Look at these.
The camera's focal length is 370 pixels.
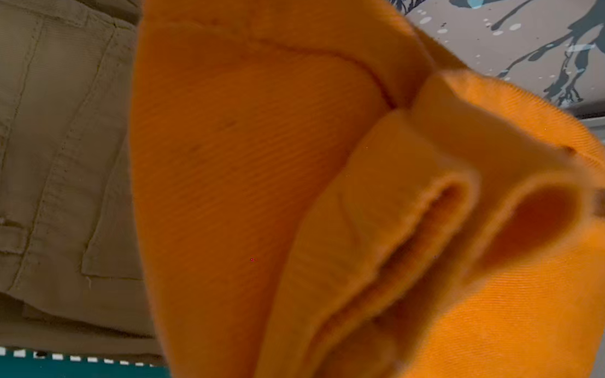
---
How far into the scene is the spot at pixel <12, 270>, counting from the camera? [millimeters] Approx. 196 mm
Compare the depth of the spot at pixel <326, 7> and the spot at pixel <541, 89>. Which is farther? The spot at pixel <541, 89>
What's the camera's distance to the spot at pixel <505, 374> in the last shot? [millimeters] Approx. 194 mm
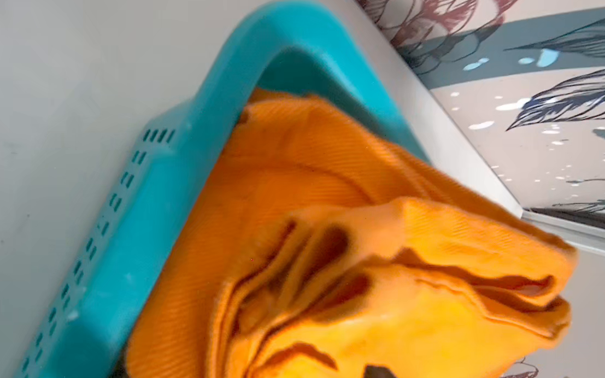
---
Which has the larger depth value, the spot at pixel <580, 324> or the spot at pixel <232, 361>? The spot at pixel <580, 324>
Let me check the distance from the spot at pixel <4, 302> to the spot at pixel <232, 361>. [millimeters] Approx. 122 mm
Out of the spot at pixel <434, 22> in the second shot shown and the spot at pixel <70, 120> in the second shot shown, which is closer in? The spot at pixel <70, 120> in the second shot shown
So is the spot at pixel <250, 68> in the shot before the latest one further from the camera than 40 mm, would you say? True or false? True
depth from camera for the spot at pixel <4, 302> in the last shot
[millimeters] Approx. 151 mm
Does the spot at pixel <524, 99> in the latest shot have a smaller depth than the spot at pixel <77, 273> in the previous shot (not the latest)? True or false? False
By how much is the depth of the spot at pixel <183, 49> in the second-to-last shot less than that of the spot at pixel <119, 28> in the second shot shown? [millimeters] 90 mm
